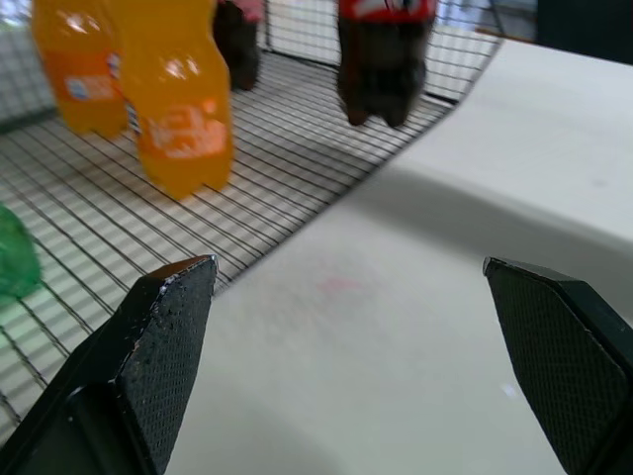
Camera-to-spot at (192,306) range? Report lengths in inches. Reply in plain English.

The distance between the camera and the spot at (192,306) comes out to 3.3 inches.

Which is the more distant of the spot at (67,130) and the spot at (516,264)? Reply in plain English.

In terms of distance to the camera, between the spot at (67,130) and the spot at (516,264) the larger belongs to the spot at (67,130).

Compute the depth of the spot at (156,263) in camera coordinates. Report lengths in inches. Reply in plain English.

The spot at (156,263) sits 8.5 inches from the camera.

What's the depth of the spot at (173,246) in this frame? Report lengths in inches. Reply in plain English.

The spot at (173,246) has a depth from the camera of 8.9 inches.

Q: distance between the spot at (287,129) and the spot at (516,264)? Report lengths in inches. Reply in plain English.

A straight line from the spot at (287,129) to the spot at (516,264) would be 11.1 inches long.

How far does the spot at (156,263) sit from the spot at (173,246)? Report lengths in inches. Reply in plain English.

The distance from the spot at (173,246) to the spot at (156,263) is 0.6 inches.

